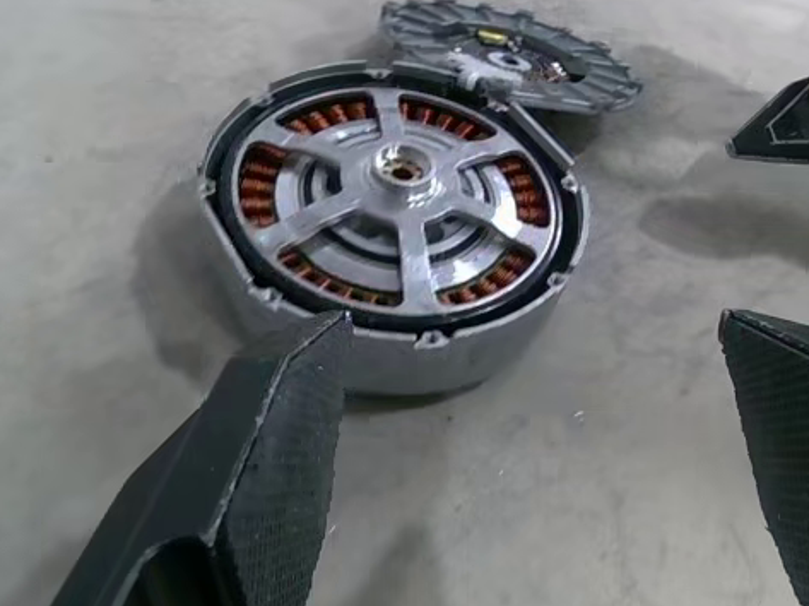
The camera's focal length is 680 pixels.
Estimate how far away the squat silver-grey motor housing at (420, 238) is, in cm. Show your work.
True size: about 8.3 cm
Endpoints: (225, 122), (546, 314)
Size in the image = sqrt((546 - 225)^2 + (314 - 122)^2) = 374 px
Distance = focal length * true size / size in the image = 680 * 8.3 / 374 = 15.1 cm
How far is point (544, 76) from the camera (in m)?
0.208
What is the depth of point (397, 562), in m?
0.123
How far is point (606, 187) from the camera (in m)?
0.208
